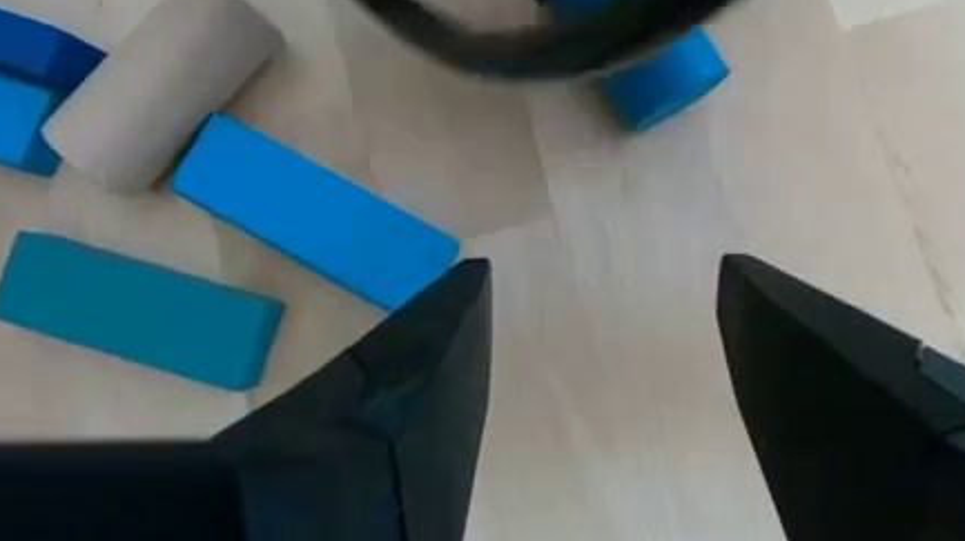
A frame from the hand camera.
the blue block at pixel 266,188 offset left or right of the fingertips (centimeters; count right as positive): -8
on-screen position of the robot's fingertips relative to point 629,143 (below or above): below
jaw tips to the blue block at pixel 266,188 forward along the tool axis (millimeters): 85
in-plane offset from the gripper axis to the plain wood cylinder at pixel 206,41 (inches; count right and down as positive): [-4, -1]
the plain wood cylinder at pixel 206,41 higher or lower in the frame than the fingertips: higher
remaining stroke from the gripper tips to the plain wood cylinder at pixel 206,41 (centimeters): 10
